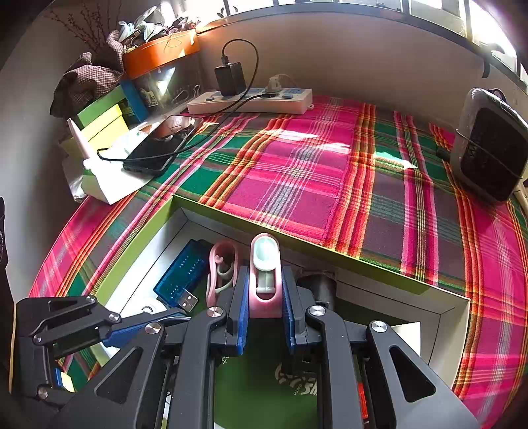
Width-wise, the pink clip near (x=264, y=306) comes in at 18 mm.
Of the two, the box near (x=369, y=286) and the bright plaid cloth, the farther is the bright plaid cloth.
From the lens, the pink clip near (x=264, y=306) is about 101 mm away.
